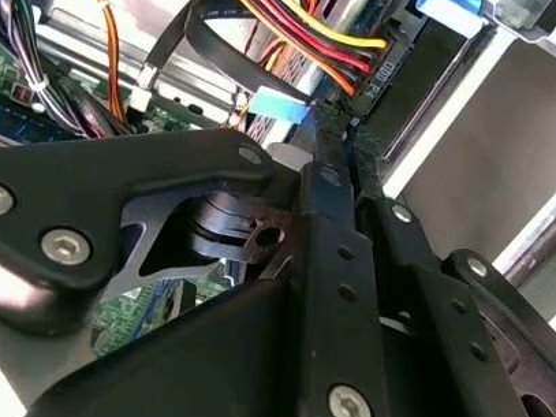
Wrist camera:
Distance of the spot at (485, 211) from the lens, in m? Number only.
0.220
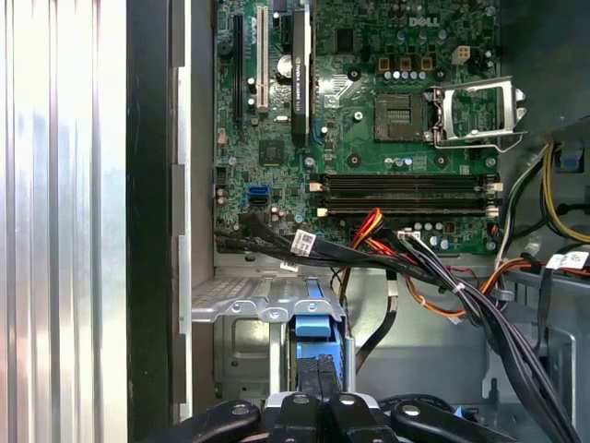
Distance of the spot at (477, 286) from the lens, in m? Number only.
0.296
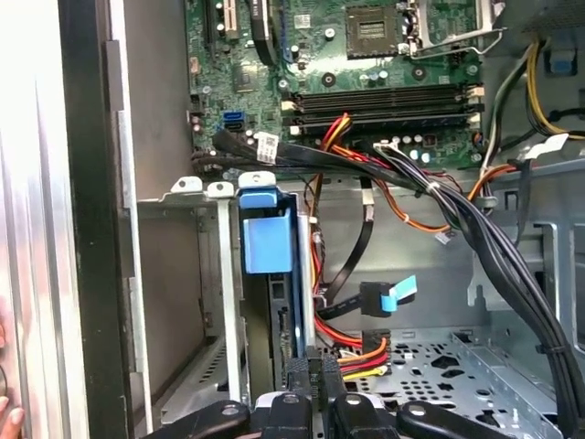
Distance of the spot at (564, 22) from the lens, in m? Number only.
0.254
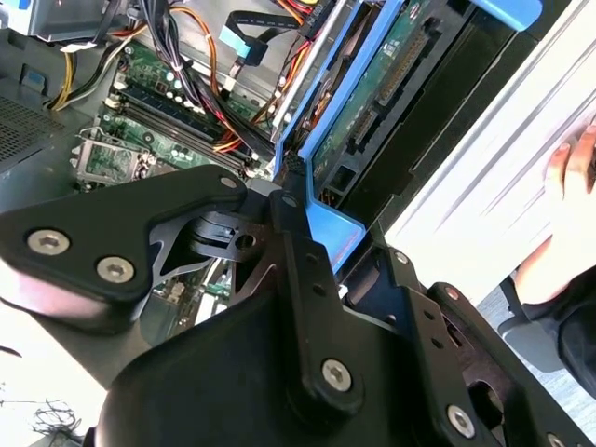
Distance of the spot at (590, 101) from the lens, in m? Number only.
0.386
